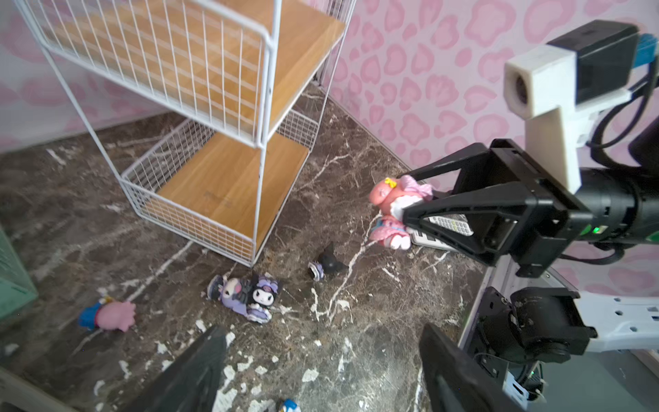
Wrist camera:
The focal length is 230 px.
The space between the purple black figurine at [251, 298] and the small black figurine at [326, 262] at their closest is 6.2 centimetres.
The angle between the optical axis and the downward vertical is 40°.
